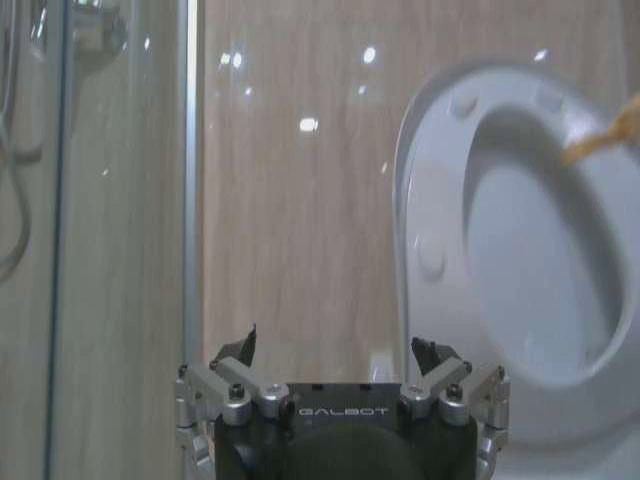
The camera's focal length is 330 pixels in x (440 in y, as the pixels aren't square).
Is the camera more than 180 centimetres away from the point at x=392, y=146?
nope
Depth to the point at x=25, y=222, please.
roughly 77.3 centimetres
Find the distance between the point at x=593, y=244 and the camera.
roughly 48.4 centimetres
Find the distance between the point at x=603, y=394 and the camera.
roughly 38.9 centimetres
